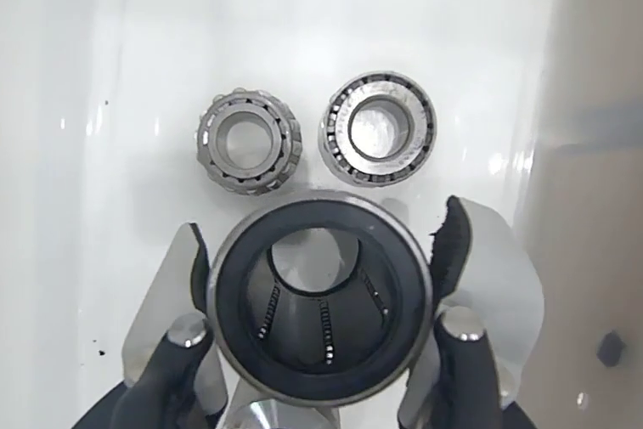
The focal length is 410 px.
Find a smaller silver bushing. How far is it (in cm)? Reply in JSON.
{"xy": [246, 137], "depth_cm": 14.8}
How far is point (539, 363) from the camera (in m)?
0.139
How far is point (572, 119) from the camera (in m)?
0.133
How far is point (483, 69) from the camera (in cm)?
14.7
